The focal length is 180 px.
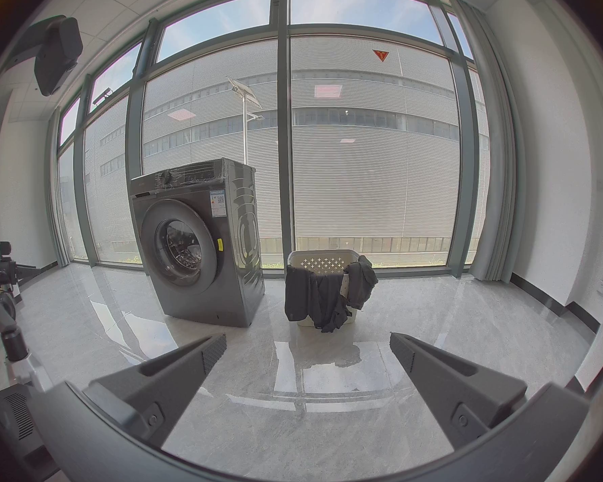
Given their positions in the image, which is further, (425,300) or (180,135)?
(180,135)

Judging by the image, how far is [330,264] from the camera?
3.368ft

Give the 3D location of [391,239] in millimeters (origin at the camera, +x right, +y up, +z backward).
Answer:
(731, 13, -1340)

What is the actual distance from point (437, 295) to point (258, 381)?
1.252 metres

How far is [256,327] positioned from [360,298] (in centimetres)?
56.8

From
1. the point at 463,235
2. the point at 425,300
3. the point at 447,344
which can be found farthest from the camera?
the point at 463,235

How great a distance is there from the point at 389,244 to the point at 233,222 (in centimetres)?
119.6

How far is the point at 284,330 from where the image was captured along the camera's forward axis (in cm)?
85.5

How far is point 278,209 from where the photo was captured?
4.304 ft

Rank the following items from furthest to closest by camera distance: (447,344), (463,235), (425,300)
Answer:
(463,235)
(425,300)
(447,344)

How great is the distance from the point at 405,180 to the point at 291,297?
3.949 feet

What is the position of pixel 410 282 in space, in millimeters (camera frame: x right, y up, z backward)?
(872, -329, -1251)

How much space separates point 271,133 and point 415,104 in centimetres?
115.5

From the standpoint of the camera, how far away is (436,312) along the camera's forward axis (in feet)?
2.853

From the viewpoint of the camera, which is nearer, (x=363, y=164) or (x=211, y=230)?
(x=211, y=230)

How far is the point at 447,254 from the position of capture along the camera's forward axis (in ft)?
4.395

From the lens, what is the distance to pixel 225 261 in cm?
74.3

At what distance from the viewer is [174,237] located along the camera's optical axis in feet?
2.661

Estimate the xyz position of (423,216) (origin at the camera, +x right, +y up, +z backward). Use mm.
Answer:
(1008, 206, -1273)

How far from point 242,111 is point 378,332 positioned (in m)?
1.734

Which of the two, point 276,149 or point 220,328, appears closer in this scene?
point 220,328

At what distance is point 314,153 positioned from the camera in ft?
3.934

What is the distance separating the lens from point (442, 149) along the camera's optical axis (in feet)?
3.620
